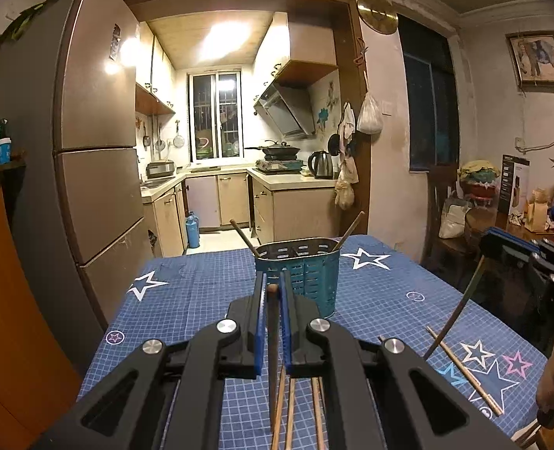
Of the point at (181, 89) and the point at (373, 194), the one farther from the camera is the point at (181, 89).
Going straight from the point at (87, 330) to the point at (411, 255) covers 2.1 m.
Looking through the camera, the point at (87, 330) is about 0.6 m away.
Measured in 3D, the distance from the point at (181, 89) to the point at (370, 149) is 2.8 m.
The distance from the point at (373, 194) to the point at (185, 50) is 2.6 m.
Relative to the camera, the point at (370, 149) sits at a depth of 1.3 m.
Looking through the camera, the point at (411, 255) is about 1.7 m away.
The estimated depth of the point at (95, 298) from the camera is 0.6 m.
